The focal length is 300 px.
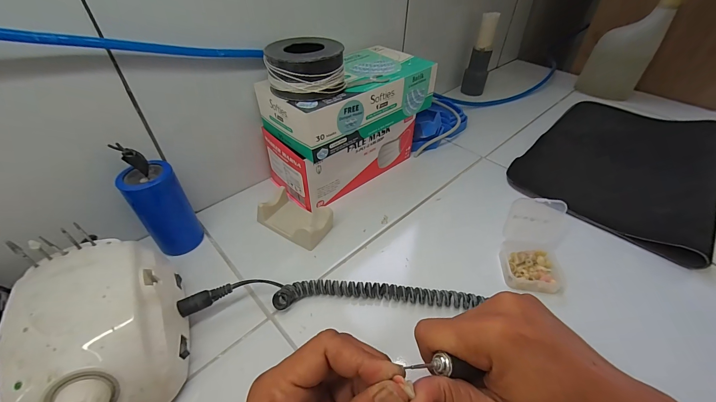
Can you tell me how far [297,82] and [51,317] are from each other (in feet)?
0.886

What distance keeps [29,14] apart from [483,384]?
61.5 cm

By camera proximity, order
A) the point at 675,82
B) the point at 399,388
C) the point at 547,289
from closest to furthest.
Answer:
the point at 399,388 → the point at 547,289 → the point at 675,82

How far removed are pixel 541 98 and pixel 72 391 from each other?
2.622ft

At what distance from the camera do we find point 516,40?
2.545ft

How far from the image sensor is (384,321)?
0.299 meters

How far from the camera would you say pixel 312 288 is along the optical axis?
0.309 meters

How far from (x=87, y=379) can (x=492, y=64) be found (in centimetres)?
90.3

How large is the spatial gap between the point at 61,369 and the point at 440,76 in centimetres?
74.1

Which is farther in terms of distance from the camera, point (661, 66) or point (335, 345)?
point (661, 66)

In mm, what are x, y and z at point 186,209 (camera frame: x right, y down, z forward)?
(-194, 9, 343)

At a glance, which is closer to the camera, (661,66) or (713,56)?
(713,56)

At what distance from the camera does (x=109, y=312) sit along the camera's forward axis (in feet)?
0.725

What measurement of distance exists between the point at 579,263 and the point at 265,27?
0.585 metres

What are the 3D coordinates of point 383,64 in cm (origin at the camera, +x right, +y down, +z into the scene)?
(3.4, -18.3, 40.6)

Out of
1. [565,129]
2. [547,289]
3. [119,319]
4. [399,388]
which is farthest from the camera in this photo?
[565,129]

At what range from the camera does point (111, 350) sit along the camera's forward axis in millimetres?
211

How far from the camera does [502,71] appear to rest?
77.2cm

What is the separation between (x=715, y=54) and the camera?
0.583 m

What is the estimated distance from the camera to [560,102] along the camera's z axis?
2.068 ft

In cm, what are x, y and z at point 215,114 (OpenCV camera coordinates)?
(-17.9, -10.9, 38.2)

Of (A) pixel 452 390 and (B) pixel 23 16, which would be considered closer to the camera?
(A) pixel 452 390

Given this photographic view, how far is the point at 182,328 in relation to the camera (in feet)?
0.878
